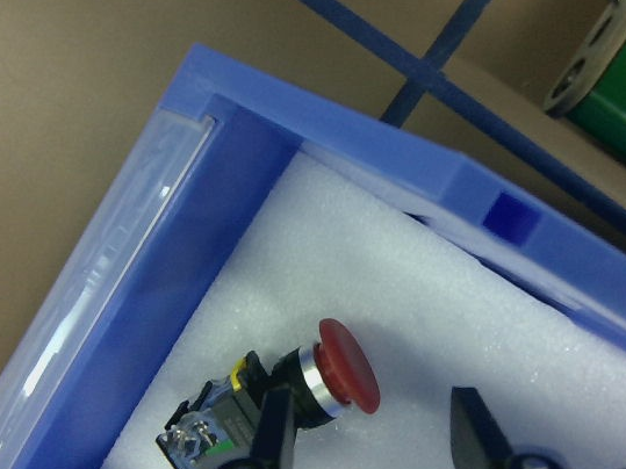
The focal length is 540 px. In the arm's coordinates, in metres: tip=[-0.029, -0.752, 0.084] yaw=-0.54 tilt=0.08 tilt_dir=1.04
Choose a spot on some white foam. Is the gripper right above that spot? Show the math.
White foam: pixel (441, 295)
Going straight down, the gripper lands at: (364, 387)
Gap right in the picture: about 0.034 m
Gap up in the picture: about 0.027 m
Picture right, in the arm's axes = (cos(yaw), sin(yaw)) = (cos(-0.54), sin(-0.54)) = (0.858, -0.514)
Picture up, in the arm's axes = (-sin(yaw), cos(yaw)) = (0.514, 0.858)
Move = gap right * picture right + gap up * picture up = 0.034 * (0.858, -0.514) + 0.027 * (0.514, 0.858) = (0.043, 0.006) m
Goal = tip + move = (-0.029, -0.752) + (0.043, 0.006) = (0.014, -0.746) m
Length of the move = sqrt(0.043^2 + 0.006^2) = 0.043 m
Lined up (within 0.02 m)? 0.043 >= 0.02, so no
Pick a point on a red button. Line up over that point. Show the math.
Red button: pixel (309, 387)
Going straight down, the gripper lands at: (364, 387)
Gap right in the picture: about -0.019 m
Gap up in the picture: about 0.001 m
Picture right, in the arm's axes = (cos(yaw), sin(yaw)) = (cos(-0.54), sin(-0.54)) = (0.858, -0.514)
Picture up, in the arm's axes = (-sin(yaw), cos(yaw)) = (0.514, 0.858)
Move = gap right * picture right + gap up * picture up = -0.019 * (0.858, -0.514) + 0.001 * (0.514, 0.858) = (-0.016, 0.011) m
Goal = tip + move = (-0.029, -0.752) + (-0.016, 0.011) = (-0.045, -0.741) m
Length of the move = sqrt((-0.016)^2 + 0.011^2) = 0.019 m
Lined up already (within 0.02 m)? 0.019 < 0.02, so yes
